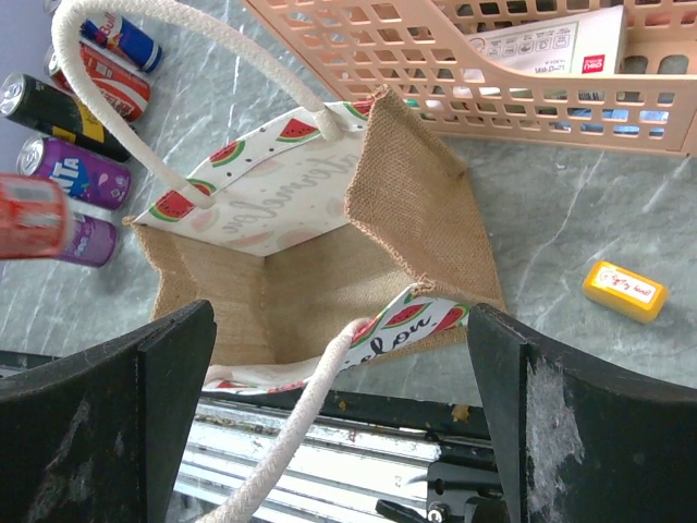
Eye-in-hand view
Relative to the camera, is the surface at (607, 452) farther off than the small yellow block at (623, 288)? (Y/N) N
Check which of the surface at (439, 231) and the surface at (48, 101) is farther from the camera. The surface at (48, 101)
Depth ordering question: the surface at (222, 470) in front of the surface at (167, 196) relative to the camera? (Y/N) N
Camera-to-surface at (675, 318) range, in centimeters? Around 26.7 centimetres
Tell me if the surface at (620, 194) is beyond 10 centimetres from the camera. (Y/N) Y
